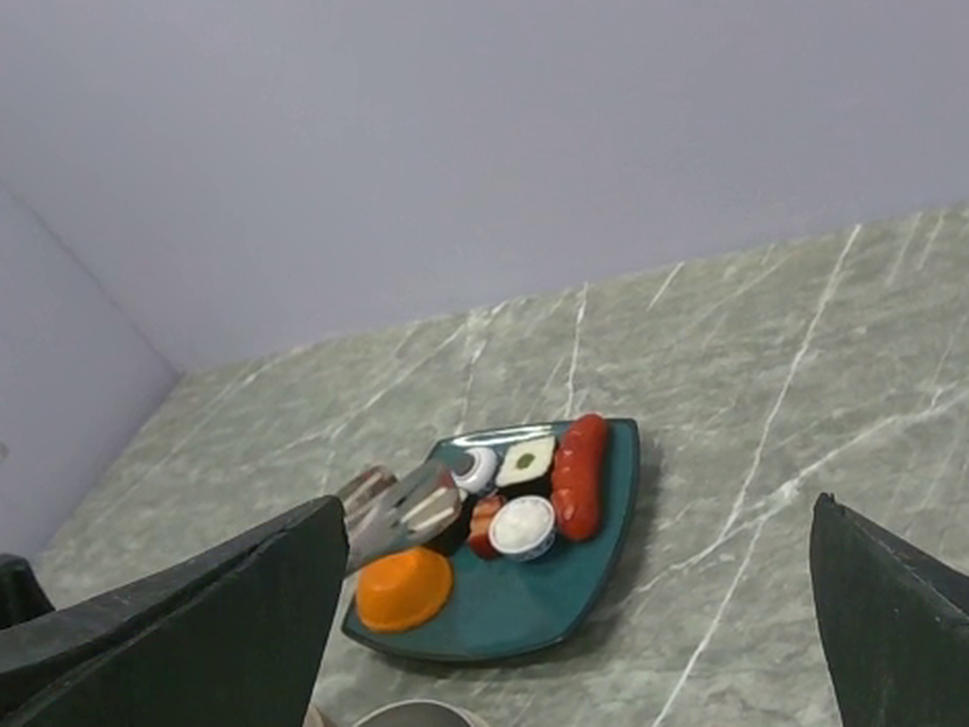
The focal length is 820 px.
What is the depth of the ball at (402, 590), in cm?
50.3
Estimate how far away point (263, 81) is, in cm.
68.8
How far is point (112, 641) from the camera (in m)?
0.083
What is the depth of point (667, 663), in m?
0.429
